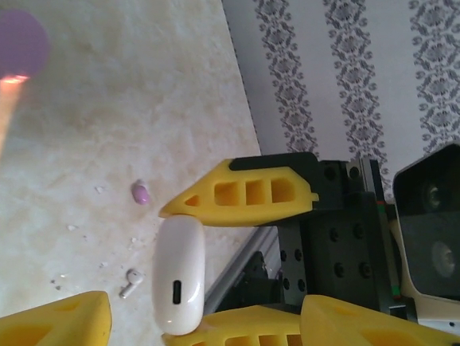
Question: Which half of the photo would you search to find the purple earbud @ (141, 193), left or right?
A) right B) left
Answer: B)

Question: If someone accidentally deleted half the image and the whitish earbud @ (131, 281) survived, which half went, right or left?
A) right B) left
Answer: A)

